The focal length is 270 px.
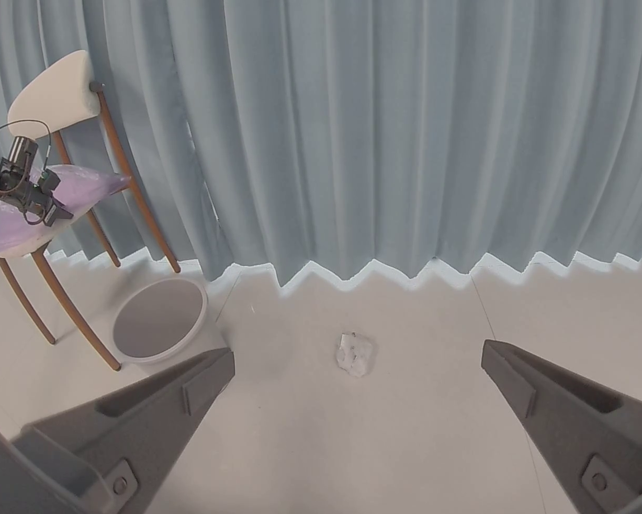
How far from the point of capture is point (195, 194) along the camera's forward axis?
720 millimetres

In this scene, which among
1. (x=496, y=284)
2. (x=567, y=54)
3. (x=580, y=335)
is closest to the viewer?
(x=567, y=54)

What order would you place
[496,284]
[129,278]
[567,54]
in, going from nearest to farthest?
[567,54]
[496,284]
[129,278]

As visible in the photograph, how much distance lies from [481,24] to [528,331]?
0.746m

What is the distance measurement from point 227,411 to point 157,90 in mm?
765

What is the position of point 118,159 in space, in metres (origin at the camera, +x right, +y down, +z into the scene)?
(-0.610, -0.261, 0.680)

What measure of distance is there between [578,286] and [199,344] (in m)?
1.037

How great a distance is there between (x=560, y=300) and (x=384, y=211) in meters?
0.595

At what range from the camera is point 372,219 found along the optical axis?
758mm

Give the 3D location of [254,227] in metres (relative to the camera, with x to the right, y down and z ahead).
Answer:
(-0.210, -0.088, 0.846)

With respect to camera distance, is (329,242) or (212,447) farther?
(329,242)

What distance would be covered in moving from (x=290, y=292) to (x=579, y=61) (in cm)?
97.2

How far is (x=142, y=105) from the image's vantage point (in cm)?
61.3

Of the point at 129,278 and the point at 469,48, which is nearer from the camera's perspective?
the point at 469,48

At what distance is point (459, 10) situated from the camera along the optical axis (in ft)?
1.195

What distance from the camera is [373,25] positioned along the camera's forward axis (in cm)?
44.0

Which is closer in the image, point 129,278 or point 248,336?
point 248,336

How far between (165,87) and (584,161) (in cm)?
108.8

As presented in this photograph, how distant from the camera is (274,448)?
0.521 meters

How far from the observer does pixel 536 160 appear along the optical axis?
1.661 ft

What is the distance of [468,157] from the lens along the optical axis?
0.553 metres

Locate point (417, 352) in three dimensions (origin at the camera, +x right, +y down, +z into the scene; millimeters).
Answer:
(232, 241, 633)

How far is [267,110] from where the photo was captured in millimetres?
581
